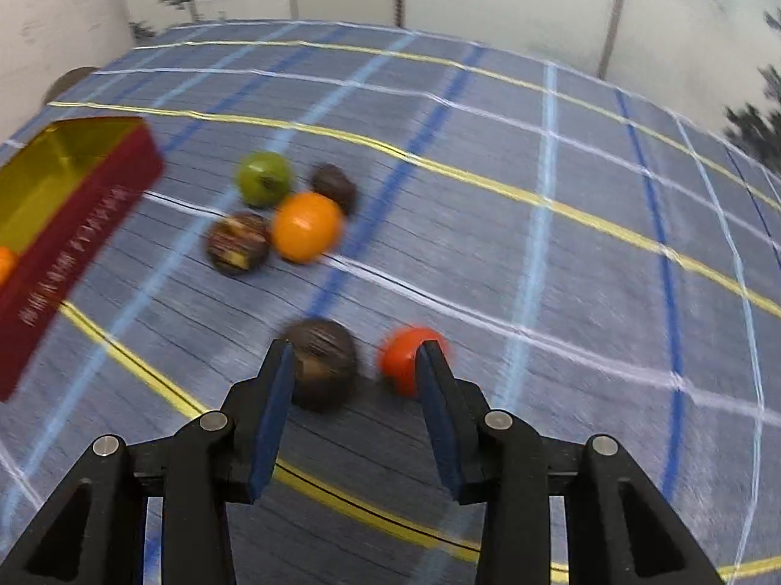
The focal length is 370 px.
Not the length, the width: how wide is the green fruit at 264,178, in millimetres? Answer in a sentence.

Side to side, the width of the green fruit at 264,178 is about 38 millimetres.

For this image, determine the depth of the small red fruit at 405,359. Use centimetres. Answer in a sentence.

From where the picture was taken, the small red fruit at 405,359 is about 14.3 centimetres away.

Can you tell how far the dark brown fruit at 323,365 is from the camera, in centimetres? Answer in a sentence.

The dark brown fruit at 323,365 appears at a camera distance of 14.5 centimetres.

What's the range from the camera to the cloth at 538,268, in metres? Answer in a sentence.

The camera is separated from the cloth at 538,268 by 0.199 metres.

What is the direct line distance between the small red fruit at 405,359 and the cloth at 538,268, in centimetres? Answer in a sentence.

The direct distance between the small red fruit at 405,359 and the cloth at 538,268 works out to 10.9 centimetres.

